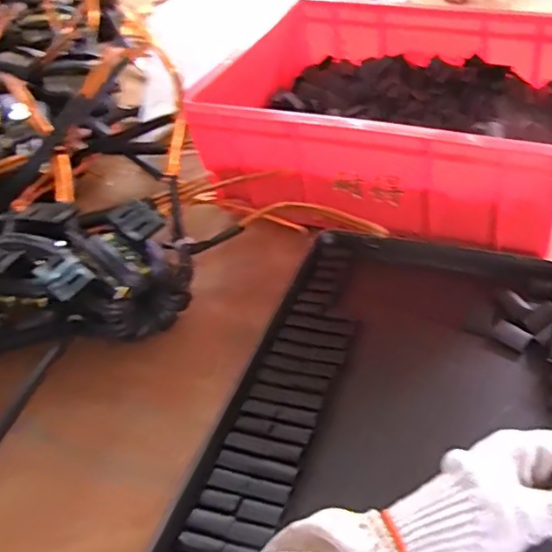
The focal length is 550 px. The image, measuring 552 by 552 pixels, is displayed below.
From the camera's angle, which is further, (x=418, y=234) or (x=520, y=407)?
(x=418, y=234)

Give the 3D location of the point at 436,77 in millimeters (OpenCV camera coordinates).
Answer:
(206, -254, 662)

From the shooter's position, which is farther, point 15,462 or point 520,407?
point 15,462

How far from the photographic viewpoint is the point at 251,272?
624mm

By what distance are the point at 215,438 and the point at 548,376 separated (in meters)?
0.280

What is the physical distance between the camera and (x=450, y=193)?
0.515 metres

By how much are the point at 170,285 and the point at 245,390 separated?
124 mm

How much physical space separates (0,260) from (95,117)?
1.122 ft

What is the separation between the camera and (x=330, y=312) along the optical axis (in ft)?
1.753

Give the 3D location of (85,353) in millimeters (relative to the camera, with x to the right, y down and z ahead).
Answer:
(-161, 67, 560)

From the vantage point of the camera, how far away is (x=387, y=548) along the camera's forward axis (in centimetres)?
31.7

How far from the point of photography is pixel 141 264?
522mm

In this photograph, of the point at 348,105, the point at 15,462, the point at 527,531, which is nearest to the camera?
the point at 527,531

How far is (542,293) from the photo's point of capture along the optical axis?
1.613ft

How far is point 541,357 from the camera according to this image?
17.77 inches

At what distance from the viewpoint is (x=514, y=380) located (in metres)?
0.446

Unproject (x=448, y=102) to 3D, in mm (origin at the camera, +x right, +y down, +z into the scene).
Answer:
(217, -217, 646)

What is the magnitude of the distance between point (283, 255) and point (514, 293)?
0.256 meters

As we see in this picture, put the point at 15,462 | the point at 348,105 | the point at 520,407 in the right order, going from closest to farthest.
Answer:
the point at 520,407 < the point at 15,462 < the point at 348,105

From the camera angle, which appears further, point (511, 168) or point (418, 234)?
point (418, 234)

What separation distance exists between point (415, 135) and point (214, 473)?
328 millimetres

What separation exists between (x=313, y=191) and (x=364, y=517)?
34.7cm

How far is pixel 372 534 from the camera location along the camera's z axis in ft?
1.066
